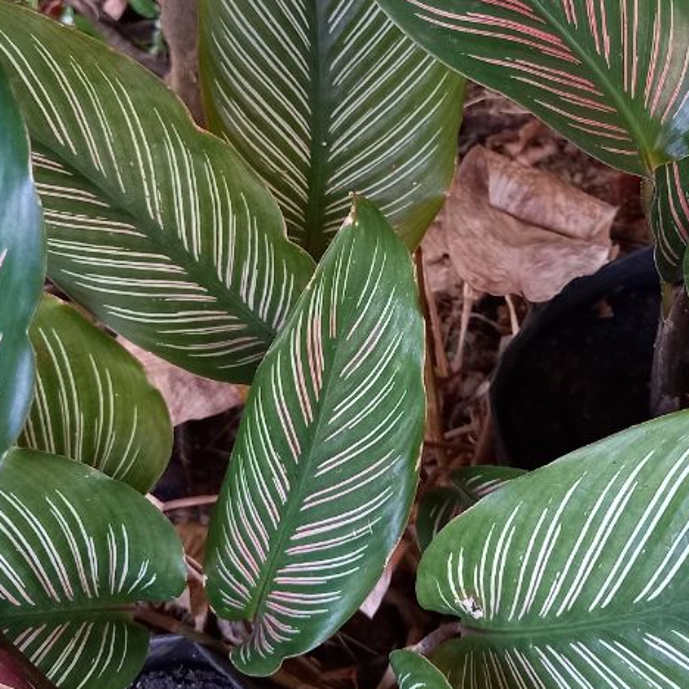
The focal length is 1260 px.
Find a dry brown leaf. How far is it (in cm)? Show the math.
Position in the image: (521, 228)
Edges: (446, 203), (610, 256)
Apparent size = sqrt((610 - 446)^2 + (256 - 203)^2) = 172 px
True size: about 7.6 cm
Distance from the camera = focal length * true size / apparent size = 1260 * 7.6 / 172 = 55.7 cm
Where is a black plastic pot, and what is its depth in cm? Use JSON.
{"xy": [607, 365], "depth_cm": 54.0}
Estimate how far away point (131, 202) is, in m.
0.399
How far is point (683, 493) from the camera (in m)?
0.332
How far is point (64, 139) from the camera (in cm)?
38.6
